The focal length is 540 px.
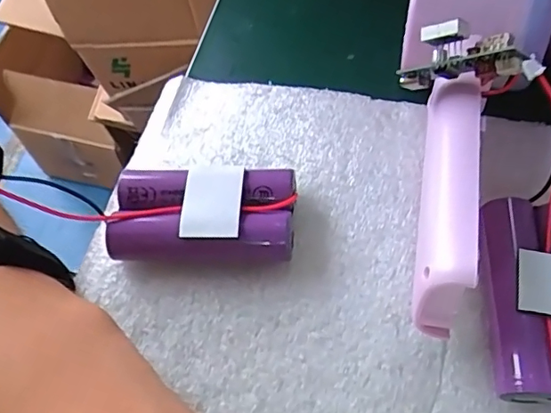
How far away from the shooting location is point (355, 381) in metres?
0.177

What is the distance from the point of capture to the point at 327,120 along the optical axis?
0.228m

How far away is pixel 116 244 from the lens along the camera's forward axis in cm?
19.7

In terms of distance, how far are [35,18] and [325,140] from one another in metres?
0.589

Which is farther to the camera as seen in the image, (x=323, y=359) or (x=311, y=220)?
(x=311, y=220)

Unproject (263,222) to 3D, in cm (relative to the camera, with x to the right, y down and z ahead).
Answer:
(-0.4, 0.6, 19.2)

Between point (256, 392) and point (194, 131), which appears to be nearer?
point (256, 392)

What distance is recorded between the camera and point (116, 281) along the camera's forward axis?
0.203m

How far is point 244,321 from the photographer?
192 mm

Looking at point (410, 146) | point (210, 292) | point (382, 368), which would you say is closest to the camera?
point (382, 368)

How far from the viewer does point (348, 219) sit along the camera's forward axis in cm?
20.5

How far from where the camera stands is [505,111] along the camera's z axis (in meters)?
0.224

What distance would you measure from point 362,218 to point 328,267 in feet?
0.077

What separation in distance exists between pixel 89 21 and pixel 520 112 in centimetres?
59.0

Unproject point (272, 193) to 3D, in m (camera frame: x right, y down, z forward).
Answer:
(-0.001, -0.005, 0.199)

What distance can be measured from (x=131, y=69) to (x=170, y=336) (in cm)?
59.4

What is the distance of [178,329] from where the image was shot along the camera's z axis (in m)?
0.192

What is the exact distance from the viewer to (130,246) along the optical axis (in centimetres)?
19.7

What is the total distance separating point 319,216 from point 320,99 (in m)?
0.058

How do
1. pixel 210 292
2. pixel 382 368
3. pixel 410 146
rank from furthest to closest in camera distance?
pixel 410 146 > pixel 210 292 > pixel 382 368

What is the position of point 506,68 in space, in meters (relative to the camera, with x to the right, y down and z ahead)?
(0.069, -0.042, 0.159)

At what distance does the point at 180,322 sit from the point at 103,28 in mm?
579

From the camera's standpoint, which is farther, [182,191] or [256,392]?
[182,191]
